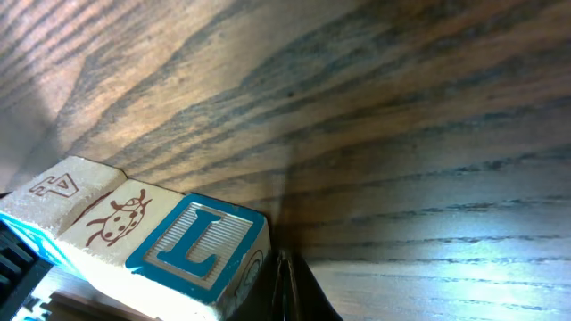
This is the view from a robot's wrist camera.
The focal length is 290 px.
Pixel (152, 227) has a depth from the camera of 88 millimetres.
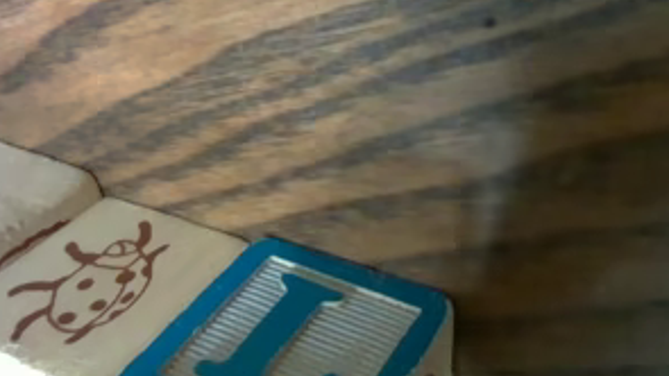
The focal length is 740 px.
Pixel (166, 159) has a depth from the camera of 108 millimetres.
